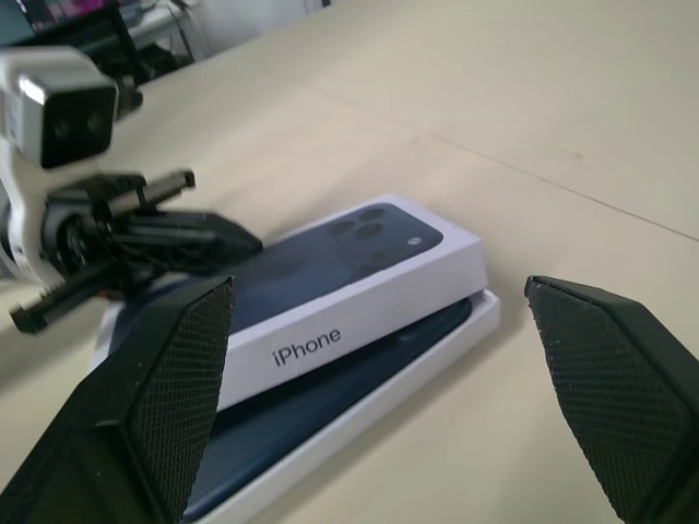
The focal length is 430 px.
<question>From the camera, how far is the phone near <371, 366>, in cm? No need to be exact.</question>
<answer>18</answer>
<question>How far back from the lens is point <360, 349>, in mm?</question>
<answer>182</answer>
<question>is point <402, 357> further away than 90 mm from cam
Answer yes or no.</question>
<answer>Yes.</answer>
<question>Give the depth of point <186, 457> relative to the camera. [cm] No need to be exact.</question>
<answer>7</answer>
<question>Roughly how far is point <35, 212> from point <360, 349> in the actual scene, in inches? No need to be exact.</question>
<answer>7</answer>
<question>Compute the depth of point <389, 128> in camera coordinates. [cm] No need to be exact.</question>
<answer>36</answer>
